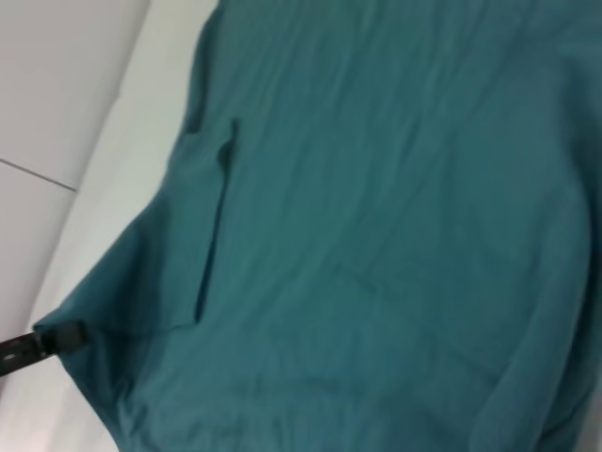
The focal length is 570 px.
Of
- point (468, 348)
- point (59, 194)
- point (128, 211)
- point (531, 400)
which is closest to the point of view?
point (531, 400)

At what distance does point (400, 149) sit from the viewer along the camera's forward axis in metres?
0.313

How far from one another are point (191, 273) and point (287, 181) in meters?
0.119

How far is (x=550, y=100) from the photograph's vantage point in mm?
246

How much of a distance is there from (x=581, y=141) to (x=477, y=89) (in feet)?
0.234

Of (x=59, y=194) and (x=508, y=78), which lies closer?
(x=508, y=78)

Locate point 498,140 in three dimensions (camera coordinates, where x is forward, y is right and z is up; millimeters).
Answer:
(262, 88, 40)

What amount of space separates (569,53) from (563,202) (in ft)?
0.229

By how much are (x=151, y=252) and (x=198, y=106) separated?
0.158 m

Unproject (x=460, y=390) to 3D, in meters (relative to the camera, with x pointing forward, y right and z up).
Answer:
(0.235, 0.063, -0.066)

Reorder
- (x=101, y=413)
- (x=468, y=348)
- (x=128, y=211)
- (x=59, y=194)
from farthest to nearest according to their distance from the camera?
(x=59, y=194), (x=128, y=211), (x=101, y=413), (x=468, y=348)

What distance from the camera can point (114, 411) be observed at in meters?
0.468

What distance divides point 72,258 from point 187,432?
0.448 m

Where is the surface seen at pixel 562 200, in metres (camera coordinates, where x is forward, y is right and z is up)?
(0.226, 0.101, 0.011)

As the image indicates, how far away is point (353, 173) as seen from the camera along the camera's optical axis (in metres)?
0.338

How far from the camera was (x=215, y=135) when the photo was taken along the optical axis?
512 mm

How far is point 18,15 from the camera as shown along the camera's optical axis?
2.674 feet

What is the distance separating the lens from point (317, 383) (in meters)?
0.299

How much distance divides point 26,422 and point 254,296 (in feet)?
1.427

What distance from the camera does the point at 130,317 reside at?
49.6 cm

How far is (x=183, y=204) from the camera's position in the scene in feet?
1.643

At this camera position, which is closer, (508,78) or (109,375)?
(508,78)

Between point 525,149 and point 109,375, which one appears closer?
point 525,149
